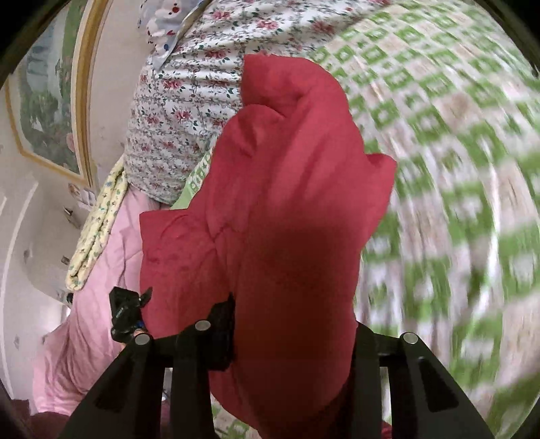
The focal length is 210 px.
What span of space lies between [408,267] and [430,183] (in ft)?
0.236

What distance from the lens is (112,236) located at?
0.696 metres

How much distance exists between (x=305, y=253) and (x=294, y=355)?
1.70 inches

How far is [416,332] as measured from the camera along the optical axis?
0.105 m

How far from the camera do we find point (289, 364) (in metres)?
0.067

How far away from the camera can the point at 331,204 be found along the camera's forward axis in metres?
0.095

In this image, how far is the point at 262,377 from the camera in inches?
2.68

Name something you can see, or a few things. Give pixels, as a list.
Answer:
- pink blanket (98, 304)
- jacket (287, 202)

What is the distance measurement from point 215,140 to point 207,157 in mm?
67

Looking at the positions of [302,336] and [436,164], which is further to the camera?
[436,164]

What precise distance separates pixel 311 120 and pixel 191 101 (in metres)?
0.492

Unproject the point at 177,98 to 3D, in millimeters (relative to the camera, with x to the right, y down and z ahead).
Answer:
(-258, -352, 428)

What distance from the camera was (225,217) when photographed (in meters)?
0.157

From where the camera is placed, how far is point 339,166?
0.103 metres

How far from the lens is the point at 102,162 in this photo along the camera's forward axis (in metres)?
0.978

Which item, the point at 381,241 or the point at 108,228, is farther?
the point at 108,228

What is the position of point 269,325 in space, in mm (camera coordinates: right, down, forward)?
(-2, 38, 79)

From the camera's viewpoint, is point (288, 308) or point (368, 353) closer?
point (368, 353)
